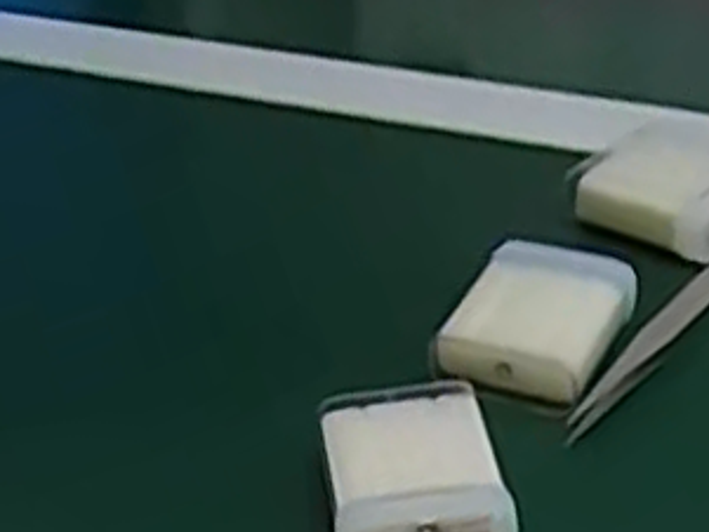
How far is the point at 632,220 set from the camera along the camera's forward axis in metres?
0.46

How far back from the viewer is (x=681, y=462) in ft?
1.28

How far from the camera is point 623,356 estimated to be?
0.39 meters

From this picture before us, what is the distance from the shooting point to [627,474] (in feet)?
1.30

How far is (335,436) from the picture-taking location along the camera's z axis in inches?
13.79

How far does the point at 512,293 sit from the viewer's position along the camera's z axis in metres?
0.39

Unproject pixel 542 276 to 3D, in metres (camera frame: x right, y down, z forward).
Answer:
(0.053, 0.003, 0.397)

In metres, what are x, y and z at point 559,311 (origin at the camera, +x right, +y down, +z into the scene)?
(0.056, 0.013, 0.385)

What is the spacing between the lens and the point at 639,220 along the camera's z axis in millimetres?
458

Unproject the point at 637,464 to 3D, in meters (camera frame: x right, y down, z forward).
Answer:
(0.079, 0.056, 0.396)

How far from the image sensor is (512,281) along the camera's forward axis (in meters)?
0.40

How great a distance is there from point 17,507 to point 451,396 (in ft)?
2.19

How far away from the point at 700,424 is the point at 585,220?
86 millimetres

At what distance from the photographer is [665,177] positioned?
1.516 feet
